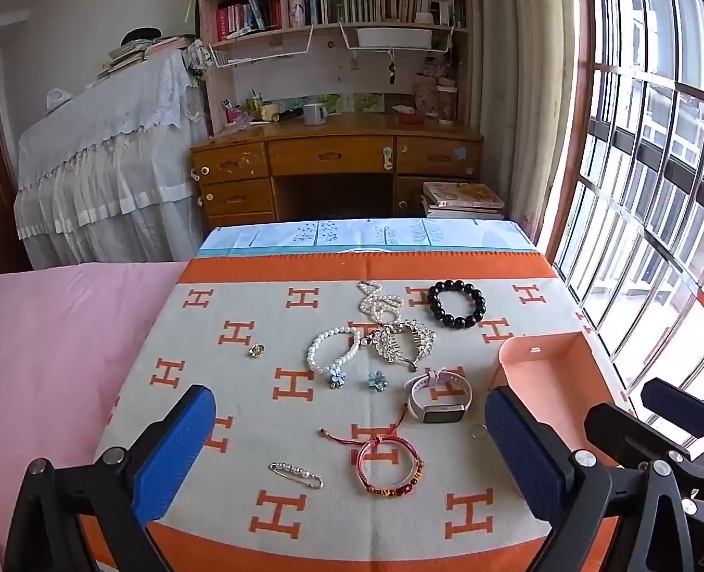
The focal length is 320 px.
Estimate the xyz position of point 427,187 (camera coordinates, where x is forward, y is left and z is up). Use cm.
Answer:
(103.5, -25.8, 33.6)

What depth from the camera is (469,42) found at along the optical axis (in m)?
1.01

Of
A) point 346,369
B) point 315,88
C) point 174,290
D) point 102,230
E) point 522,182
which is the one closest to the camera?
point 346,369

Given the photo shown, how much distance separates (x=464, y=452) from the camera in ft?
0.88

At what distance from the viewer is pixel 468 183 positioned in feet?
3.54

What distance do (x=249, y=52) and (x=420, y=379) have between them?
1697mm

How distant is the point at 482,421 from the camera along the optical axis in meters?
0.29

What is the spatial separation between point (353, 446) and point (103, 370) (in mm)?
566

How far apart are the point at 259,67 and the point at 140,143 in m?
0.74

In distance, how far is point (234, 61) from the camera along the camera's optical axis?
110.7 centimetres

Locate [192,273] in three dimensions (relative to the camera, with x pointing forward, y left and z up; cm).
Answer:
(52.5, 28.5, 2.4)

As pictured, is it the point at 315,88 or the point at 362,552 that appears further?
the point at 315,88

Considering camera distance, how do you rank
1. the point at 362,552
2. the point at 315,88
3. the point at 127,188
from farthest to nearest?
the point at 315,88
the point at 127,188
the point at 362,552

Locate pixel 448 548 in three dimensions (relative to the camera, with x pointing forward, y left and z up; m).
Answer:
(0.195, -0.084, -0.222)

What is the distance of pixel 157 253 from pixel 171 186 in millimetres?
345

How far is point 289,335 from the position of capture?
40.2 centimetres

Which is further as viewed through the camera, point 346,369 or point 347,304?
point 347,304

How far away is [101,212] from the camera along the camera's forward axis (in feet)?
3.85

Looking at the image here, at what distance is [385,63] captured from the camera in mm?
1337

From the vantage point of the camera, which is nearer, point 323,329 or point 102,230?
point 323,329

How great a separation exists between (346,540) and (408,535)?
0.05 meters

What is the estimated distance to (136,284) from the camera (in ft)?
2.36

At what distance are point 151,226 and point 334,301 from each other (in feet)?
4.07
